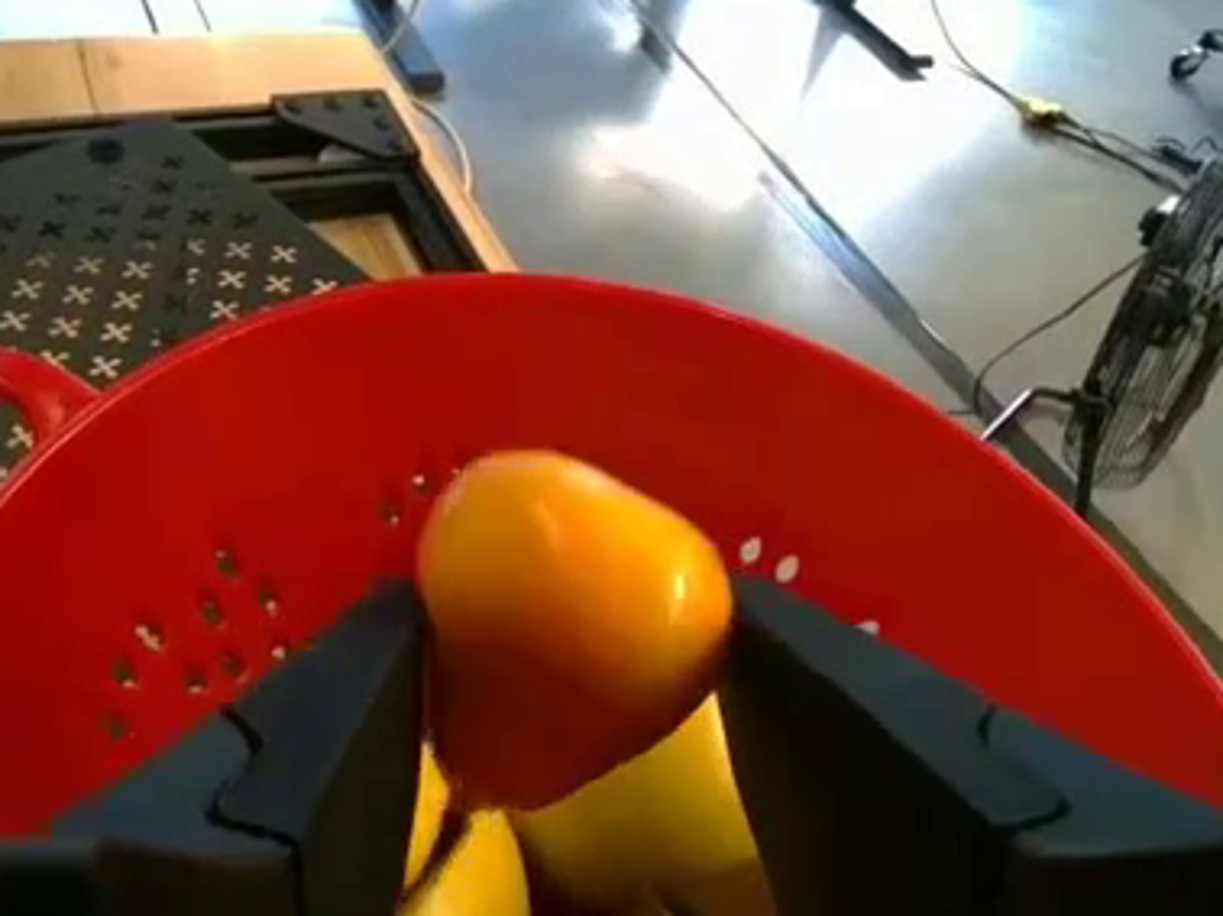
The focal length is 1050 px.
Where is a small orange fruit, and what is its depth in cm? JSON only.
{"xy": [571, 577], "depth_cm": 8.8}
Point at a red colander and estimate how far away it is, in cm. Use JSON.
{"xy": [211, 506], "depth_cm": 14.7}
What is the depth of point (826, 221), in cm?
217.4
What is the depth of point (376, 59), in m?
0.602
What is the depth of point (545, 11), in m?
2.652
